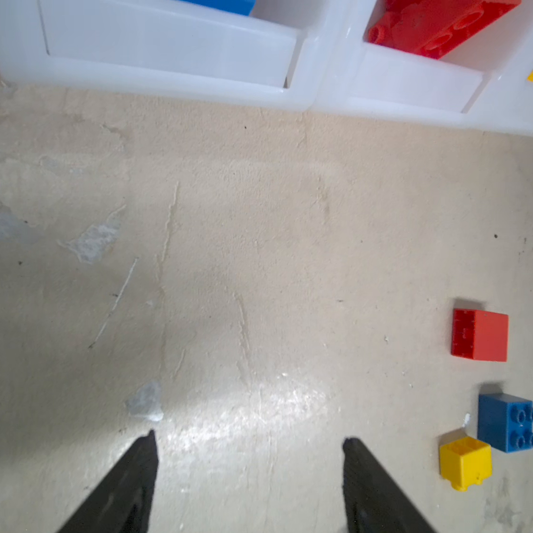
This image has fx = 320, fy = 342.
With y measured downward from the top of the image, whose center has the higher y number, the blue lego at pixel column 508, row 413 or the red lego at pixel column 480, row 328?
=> the blue lego
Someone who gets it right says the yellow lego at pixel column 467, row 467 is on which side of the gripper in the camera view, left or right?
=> right
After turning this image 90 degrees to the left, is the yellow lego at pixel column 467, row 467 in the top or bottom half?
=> top
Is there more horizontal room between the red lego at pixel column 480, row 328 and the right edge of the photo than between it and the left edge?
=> no
